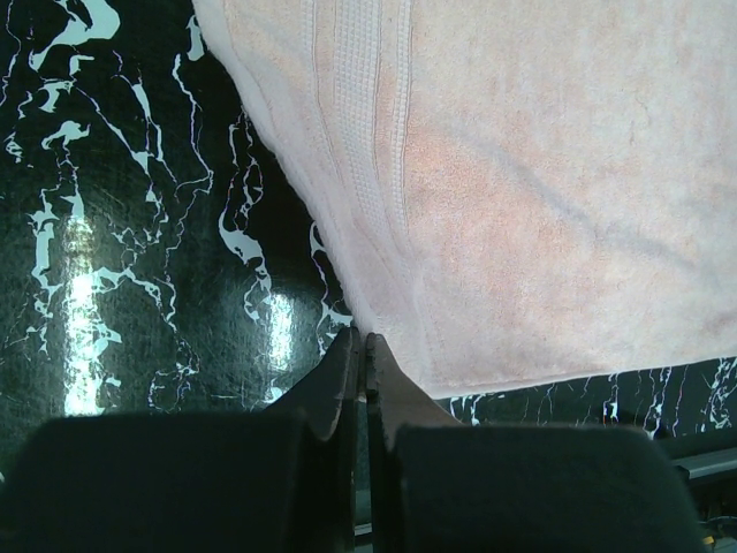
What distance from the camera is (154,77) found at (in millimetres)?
237

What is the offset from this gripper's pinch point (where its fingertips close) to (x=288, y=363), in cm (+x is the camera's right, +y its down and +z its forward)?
(-5.1, 3.4, 14.2)

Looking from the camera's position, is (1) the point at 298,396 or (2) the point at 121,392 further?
(2) the point at 121,392

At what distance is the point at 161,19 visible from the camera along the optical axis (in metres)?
0.234

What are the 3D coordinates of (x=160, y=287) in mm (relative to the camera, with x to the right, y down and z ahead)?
(-119, 4, 254)

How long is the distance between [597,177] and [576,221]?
0.040 m

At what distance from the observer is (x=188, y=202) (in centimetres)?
25.3

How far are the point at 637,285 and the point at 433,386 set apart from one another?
0.714 ft

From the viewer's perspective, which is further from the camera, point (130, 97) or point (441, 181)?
point (441, 181)

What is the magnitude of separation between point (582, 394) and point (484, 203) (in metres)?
0.208

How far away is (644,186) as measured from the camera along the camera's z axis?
1.261 feet

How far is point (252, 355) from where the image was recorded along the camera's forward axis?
0.923 feet

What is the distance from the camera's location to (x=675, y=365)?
446mm

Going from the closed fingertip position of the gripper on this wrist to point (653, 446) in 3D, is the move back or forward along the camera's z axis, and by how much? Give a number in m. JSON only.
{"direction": "back", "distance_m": 0.115}

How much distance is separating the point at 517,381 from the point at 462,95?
8.79 inches

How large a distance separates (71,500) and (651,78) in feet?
1.514

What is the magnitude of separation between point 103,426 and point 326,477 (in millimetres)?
27

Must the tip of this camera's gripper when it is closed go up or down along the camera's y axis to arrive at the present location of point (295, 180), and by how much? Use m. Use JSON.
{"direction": "up", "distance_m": 0.080}

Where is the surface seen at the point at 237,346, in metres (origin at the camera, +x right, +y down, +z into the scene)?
(-0.082, 0.040, 0.277)

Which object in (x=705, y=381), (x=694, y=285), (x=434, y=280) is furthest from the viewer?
(x=705, y=381)

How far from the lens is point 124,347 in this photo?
25.2 centimetres

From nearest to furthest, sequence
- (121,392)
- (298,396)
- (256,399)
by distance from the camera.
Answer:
(298,396)
(121,392)
(256,399)

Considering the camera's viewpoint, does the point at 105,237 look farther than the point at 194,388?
No

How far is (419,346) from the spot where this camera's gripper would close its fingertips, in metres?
0.176

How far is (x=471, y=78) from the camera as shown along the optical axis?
1.000 ft

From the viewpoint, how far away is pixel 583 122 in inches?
13.69

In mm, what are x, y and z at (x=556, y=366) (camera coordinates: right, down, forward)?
(157, 73, 377)
